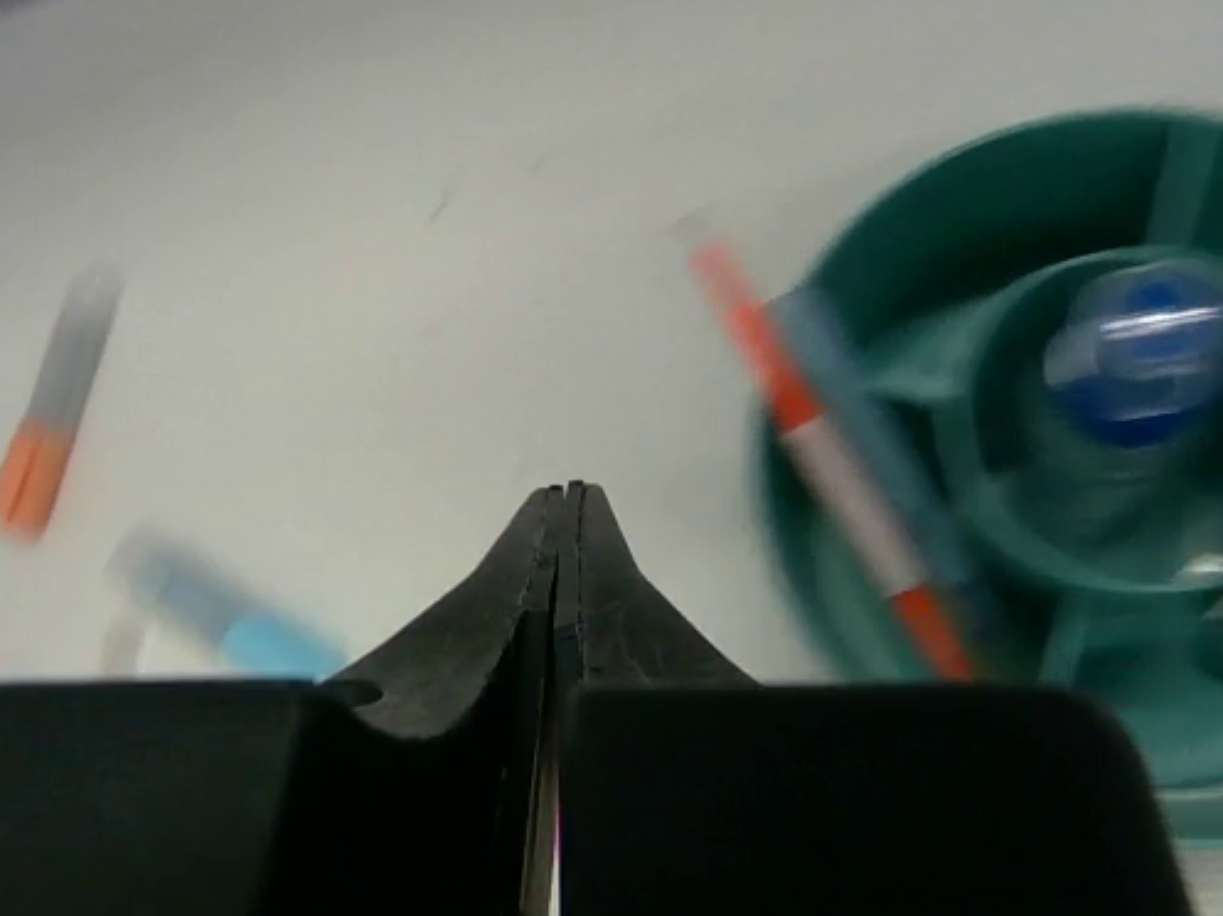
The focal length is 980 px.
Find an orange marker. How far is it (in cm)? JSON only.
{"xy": [33, 471], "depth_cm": 40.7}
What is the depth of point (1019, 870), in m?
0.029
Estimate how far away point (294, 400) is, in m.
0.386
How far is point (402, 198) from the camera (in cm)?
39.4
